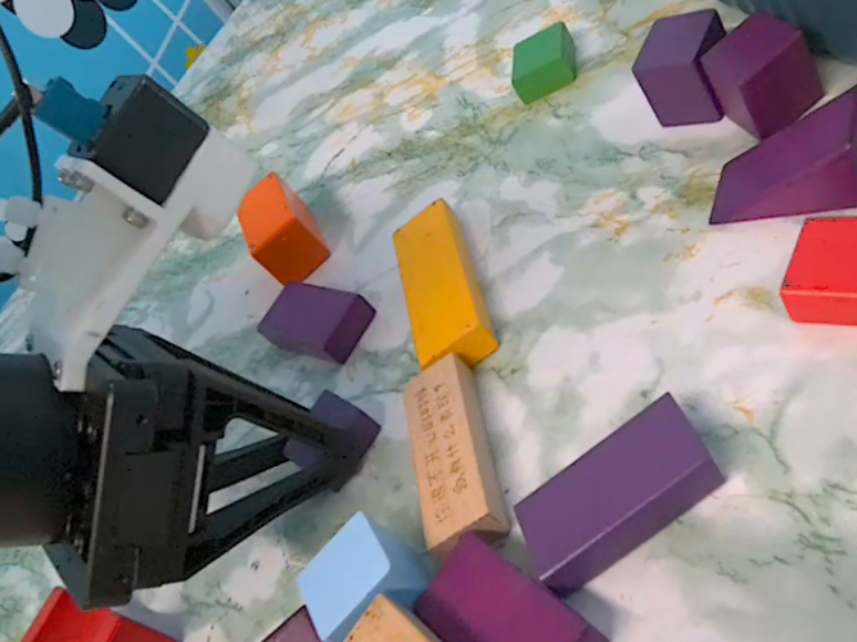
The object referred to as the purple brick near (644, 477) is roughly 0.059 meters long.
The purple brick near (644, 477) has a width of 0.030 meters.
